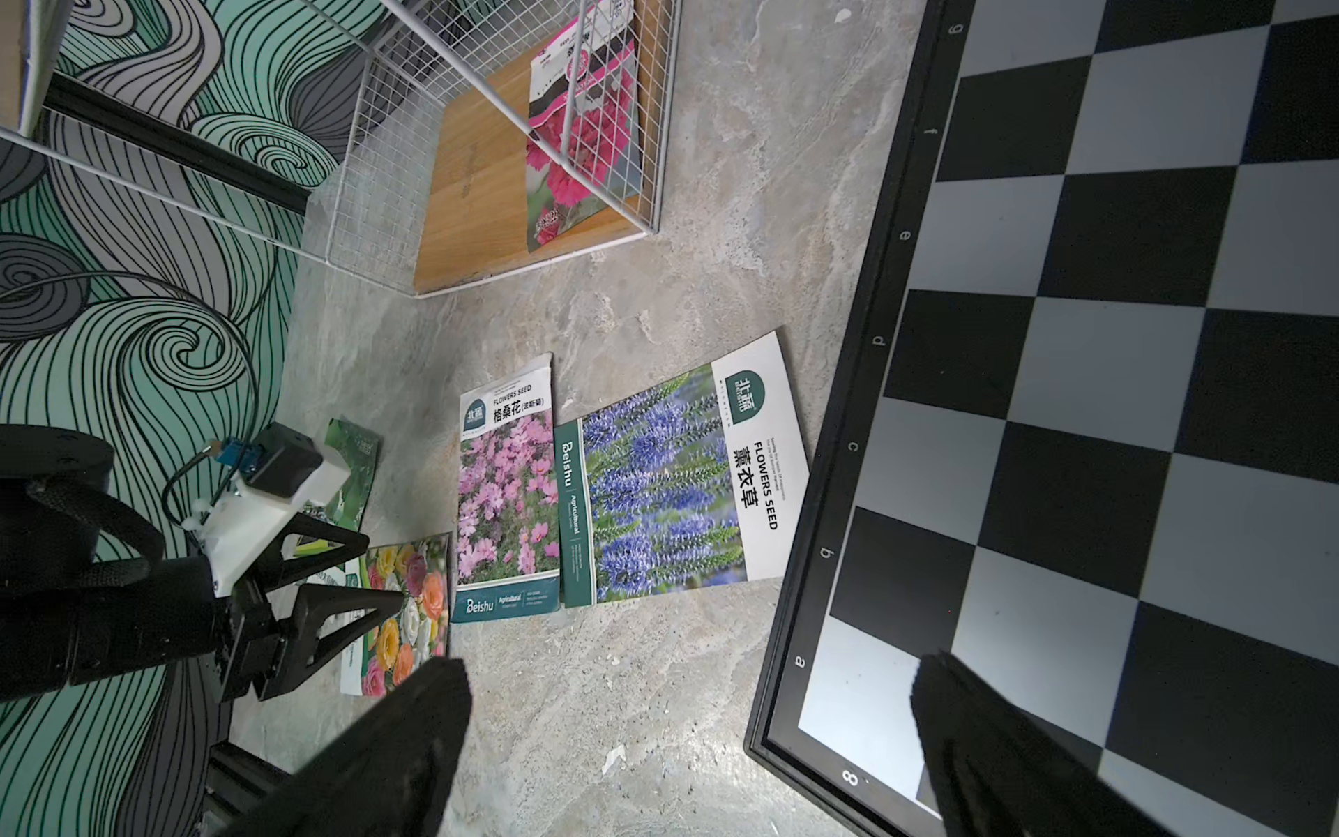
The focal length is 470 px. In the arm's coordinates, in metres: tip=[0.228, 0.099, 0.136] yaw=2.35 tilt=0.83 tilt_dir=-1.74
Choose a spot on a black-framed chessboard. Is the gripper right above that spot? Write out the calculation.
Black-framed chessboard: at (1071, 515)
Where the gripper would land: (824, 601)
Error right in the image ≈ 0.075 m
Error up in the image ≈ 0.031 m
Image right, in the arm's axes = (cos(yaw), sin(yaw)) = (cos(2.35), sin(2.35)) = (-0.703, 0.711)
Image up, in the arm's axes = (-sin(yaw), cos(yaw)) = (-0.711, -0.703)
Move = error right * image right + error up * image up = 0.075 * (-0.703, 0.711) + 0.031 * (-0.711, -0.703) = (-0.075, 0.032) m
New position = tip + move = (0.228, 0.099) + (-0.075, 0.032) = (0.153, 0.131) m
Distance to move = sqrt((-0.075)^2 + 0.032^2) = 0.082 m
Lined up (within 0.02 m)? 0.082 >= 0.02, so no
